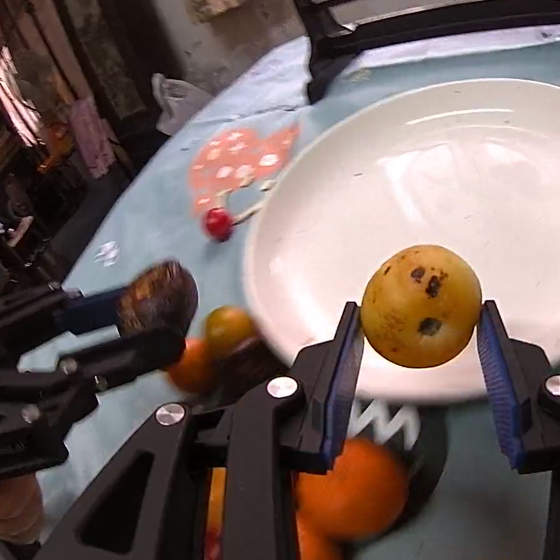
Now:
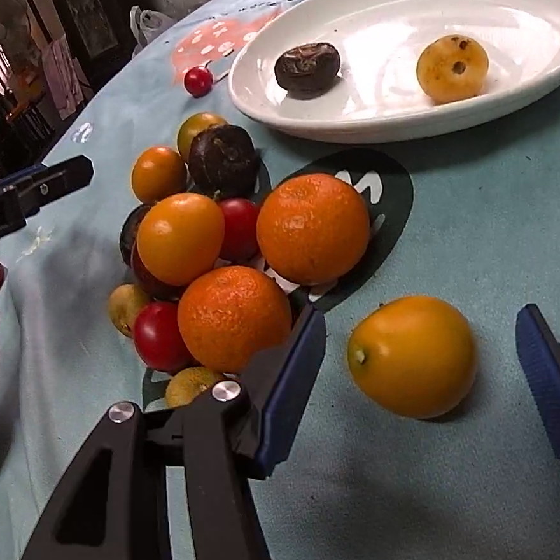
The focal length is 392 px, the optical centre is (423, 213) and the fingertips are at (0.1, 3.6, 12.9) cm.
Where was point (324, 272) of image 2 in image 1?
[368, 535]
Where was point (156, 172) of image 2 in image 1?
[188, 372]
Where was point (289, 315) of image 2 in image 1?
out of view
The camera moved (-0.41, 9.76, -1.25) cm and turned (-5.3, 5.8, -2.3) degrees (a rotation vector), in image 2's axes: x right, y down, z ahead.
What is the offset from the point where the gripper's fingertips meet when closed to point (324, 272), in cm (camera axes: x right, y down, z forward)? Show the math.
Same point in image 1: (368, 535)
Lens distortion: too large to triangulate
Depth ≈ 14.1 cm
Right of the camera ≈ -3.7 cm
Down from the camera ≈ 2.2 cm
Offset = (right, down, depth) - fingertips = (-3.7, 2.2, 14.1) - (0.1, 3.6, 12.9) = (-3.8, -1.4, 1.2) cm
Is that point where the fingertips would close? no
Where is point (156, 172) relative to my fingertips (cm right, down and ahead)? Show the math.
Same point in image 1: (188, 372)
Lens distortion: too large to triangulate
Depth ≈ 19.6 cm
Right of the camera ≈ -16.1 cm
Down from the camera ≈ -2.5 cm
Offset = (right, down, depth) - fingertips = (-16.1, -2.5, 19.6) - (0.1, 3.6, 12.9) = (-16.2, -6.1, 6.7) cm
Is that point where the fingertips would close? no
